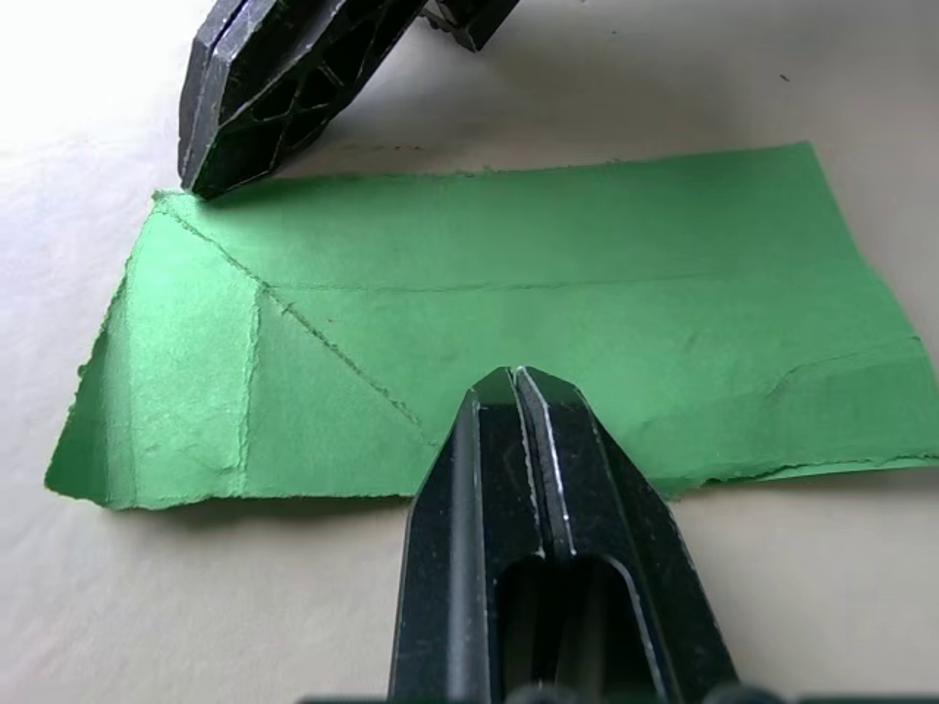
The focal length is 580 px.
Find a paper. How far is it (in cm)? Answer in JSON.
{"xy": [587, 338], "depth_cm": 10.6}
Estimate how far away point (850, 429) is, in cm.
9.8
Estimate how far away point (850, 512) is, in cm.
9.4
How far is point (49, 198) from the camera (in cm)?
12.5
